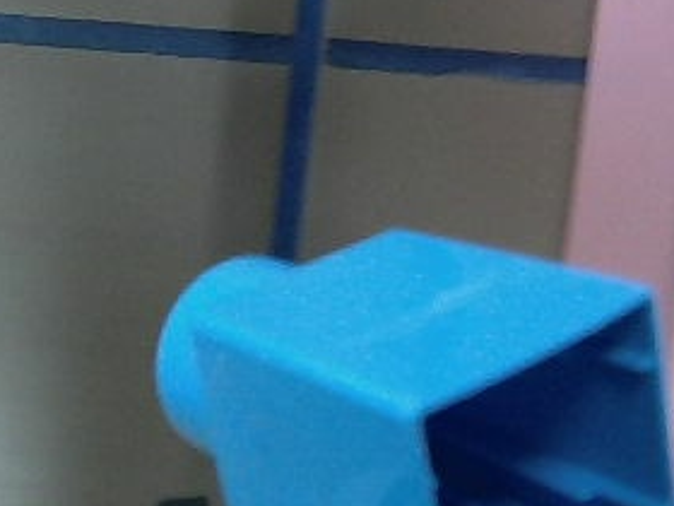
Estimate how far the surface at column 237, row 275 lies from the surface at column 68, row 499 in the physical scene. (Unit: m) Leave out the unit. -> 0.286
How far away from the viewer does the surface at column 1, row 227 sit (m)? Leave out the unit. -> 0.381
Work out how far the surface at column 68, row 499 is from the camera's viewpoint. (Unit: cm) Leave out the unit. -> 40.2
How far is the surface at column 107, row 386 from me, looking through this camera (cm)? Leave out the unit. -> 39.8
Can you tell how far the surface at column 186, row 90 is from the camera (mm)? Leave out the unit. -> 388
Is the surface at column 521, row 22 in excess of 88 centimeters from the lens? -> Nope.
